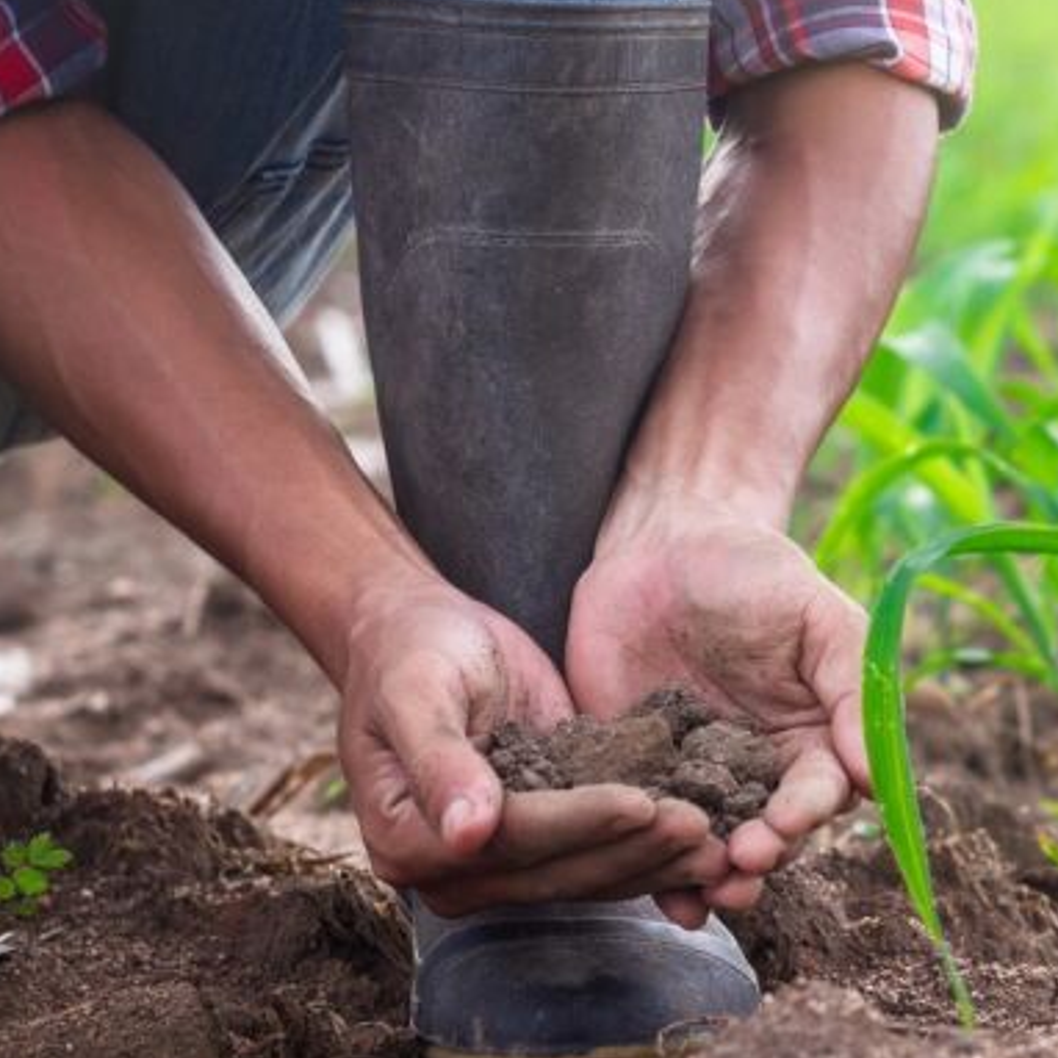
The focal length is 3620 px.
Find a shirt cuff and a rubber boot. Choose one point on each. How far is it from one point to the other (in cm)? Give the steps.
Shirt cuff: at (843, 23), depth ≈ 135.1 cm
Rubber boot: at (530, 444), depth ≈ 123.0 cm
Difference in the image plane ≈ 19.0 cm
Depth difference = 135.1 − 123.0 = 12.1 cm
Straight-line distance = √(difference in the image plane² + depth difference²) = √(19.0² + 12.1²) = 22.5 cm
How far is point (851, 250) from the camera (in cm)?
132.4
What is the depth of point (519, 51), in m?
1.213
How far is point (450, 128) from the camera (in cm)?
121.7
